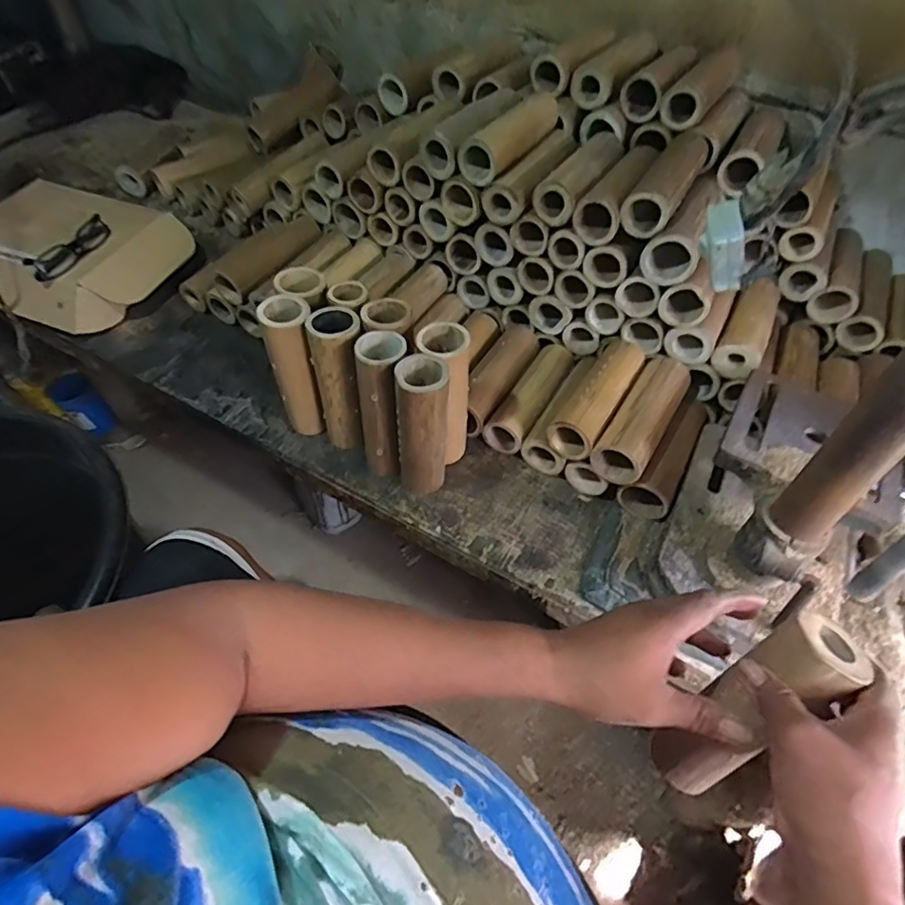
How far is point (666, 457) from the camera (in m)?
0.645
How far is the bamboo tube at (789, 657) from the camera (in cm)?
40.8
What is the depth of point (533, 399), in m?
0.712
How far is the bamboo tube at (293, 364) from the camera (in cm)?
65.5
